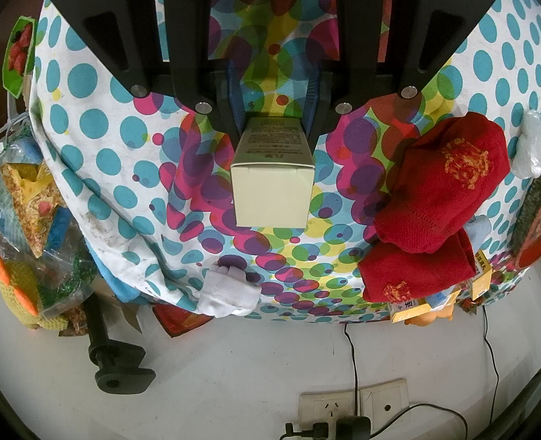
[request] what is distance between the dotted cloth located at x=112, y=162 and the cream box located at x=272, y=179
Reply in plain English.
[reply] About 14.2 cm.
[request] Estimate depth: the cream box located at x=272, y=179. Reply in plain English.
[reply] The depth is 7.4 cm.
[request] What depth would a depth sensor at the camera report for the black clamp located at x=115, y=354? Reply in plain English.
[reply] Roughly 18.2 cm from the viewpoint.
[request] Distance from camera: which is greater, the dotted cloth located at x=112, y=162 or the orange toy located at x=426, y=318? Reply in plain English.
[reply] I think the orange toy.
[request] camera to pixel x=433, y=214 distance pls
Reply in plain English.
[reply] 10.3 cm, roughly.
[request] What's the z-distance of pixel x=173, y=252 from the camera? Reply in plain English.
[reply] That's 18.5 cm.
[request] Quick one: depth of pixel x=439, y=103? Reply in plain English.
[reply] About 9.6 cm.
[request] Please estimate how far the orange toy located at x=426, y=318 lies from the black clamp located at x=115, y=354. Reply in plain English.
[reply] Roughly 42.0 cm.
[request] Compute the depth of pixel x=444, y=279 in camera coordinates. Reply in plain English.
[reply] Roughly 11.8 cm.
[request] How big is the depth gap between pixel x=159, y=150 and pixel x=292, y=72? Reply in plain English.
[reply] 3.6 cm behind.
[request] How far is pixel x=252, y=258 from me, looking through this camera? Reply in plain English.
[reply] 20.5 cm, roughly.
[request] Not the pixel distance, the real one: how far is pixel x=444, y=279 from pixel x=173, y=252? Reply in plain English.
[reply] It comes to 22.3 cm.
